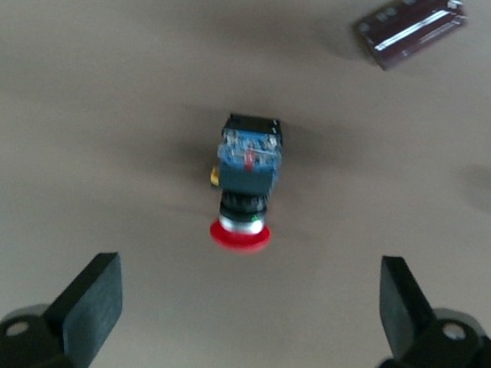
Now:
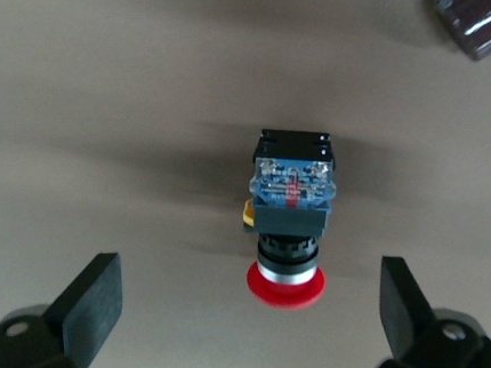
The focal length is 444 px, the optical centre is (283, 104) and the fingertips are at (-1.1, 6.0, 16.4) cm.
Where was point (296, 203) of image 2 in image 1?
[251, 168]
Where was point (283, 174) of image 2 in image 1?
[243, 143]
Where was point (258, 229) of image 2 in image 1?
[222, 186]
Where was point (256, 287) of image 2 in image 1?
[217, 235]
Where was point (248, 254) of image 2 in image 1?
[211, 213]
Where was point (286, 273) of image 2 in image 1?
[240, 222]
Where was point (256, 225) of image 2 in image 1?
[220, 184]
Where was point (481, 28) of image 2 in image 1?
[388, 48]
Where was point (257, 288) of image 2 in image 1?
[217, 236]
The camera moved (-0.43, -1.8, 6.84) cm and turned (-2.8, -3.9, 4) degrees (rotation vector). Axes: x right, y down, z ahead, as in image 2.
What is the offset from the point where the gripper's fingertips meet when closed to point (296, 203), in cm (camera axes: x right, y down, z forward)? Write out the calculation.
Same point in image 1: (251, 168)
Lens distortion: small
With the camera's turn undone = (251, 168) rotated by (2.8, 3.9, -4) degrees = (285, 147)
Disparity in y = 147 − 203 = -56 px
Pixels from centre = 147 − 104 = 43 px
Depth = (focal length × move down − pixels from centre × move ahead) / disparity = (444 × (-1.8) − 43 × 6.84) / (-56) = (-799.2 − 294.12) / (-56) = -1093.32 / (-56) = 19.5 cm
Right of the camera = (x − centre x) × depth / focal length = (296 − 283) × 19.5 / 444 = 0.6 cm
Down from the camera = (y − centre y) × depth / focal length = (203 − 104) × 19.5 / 444 = 4.3 cm
From the fingertips = (right, down, depth) − fingertips = (0.6, 4.3, 19.5) − (-1.1, 6.0, 16.4) = (1.7, -1.7, 3.1) cm
Between the fingers? no
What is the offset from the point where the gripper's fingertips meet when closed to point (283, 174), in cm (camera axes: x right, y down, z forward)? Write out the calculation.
Same point in image 1: (243, 143)
Lens distortion: small
With the camera's turn undone = (243, 143) rotated by (2.8, 3.9, -4) degrees = (275, 123)
Disparity in y = 123 − 174 = -51 px
Pixels from centre = 123 − 104 = 19 px
Depth = (focal length × move down − pixels from centre × move ahead) / disparity = (444 × (-1.8) − 19 × 6.84) / (-51) = (-799.2 − 129.96) / (-51) = -929.16 / (-51) = 18.2 cm
Right of the camera = (x − centre x) × depth / focal length = (283 − 283) × 18.2 / 444 = 0.0 cm
Down from the camera = (y − centre y) × depth / focal length = (174 − 104) × 18.2 / 444 = 2.9 cm
From the fingertips = (right, down, depth) − fingertips = (0.0, 2.9, 18.2) − (-1.1, 6.0, 16.4) = (1.1, -3.1, 1.8) cm
Between the fingers? no
